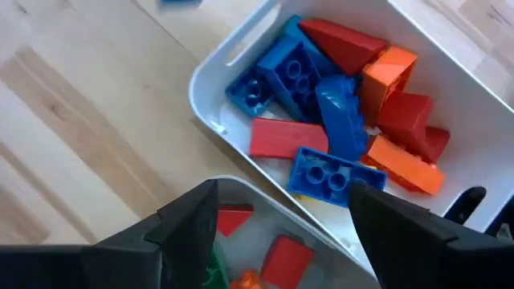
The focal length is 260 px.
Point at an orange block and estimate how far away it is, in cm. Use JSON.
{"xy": [416, 176], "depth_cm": 20.3}
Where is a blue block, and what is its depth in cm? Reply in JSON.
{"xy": [322, 176], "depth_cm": 18.3}
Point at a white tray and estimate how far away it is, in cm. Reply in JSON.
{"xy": [471, 112], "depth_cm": 18.2}
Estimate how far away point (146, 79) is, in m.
0.230
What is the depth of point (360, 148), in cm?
20.3
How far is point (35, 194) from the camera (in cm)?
21.7
